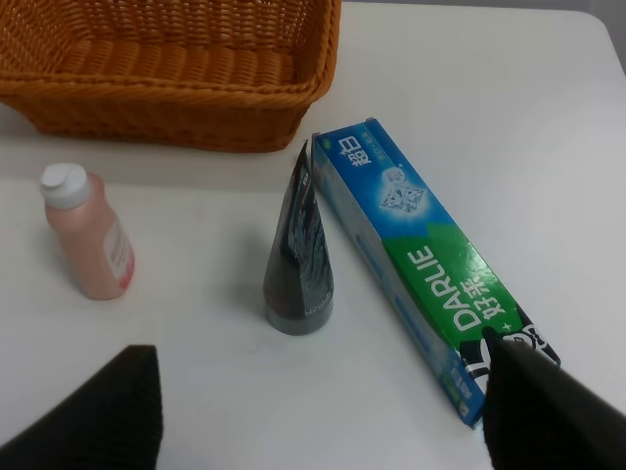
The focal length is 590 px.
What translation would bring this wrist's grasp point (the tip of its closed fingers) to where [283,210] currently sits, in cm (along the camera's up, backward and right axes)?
(4.7, -21.5, -2.0)

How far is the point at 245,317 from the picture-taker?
1.358ft

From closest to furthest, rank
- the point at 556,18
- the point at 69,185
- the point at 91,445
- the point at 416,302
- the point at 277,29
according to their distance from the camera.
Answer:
the point at 91,445, the point at 69,185, the point at 416,302, the point at 277,29, the point at 556,18

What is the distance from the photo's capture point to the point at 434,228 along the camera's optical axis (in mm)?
413

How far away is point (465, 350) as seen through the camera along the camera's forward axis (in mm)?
357

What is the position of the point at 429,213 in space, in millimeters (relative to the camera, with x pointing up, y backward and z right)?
(18, -421, 85)

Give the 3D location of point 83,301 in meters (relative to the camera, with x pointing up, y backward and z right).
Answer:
(-0.044, -0.422, -0.161)

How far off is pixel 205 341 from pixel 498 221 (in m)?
0.244

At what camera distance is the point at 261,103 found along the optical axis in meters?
0.421

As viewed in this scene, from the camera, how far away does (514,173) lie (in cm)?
49.9

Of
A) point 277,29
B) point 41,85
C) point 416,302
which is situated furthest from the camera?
point 277,29

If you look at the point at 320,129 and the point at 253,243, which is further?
the point at 320,129

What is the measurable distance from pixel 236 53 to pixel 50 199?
11.28 inches

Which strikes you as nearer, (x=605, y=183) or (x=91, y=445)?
(x=91, y=445)

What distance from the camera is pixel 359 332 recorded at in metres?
0.408

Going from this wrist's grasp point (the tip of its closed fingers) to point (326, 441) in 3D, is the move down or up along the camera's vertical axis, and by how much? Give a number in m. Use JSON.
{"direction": "down", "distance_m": 0.094}

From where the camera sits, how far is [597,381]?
1.280 ft

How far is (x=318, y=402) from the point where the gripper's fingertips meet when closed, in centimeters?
26.9

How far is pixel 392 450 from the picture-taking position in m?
0.361

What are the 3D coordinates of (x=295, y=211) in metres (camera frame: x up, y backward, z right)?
(0.015, -0.325, -0.008)

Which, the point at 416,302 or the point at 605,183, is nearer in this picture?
the point at 416,302

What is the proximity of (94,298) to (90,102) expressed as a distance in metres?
0.147

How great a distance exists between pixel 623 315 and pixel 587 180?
12.8cm

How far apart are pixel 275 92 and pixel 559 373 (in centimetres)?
35.2

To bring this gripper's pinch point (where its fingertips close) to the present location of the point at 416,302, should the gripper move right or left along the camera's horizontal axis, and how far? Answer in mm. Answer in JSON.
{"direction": "right", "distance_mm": 64}

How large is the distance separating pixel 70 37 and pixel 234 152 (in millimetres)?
217

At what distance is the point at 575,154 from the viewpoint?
1.683 feet
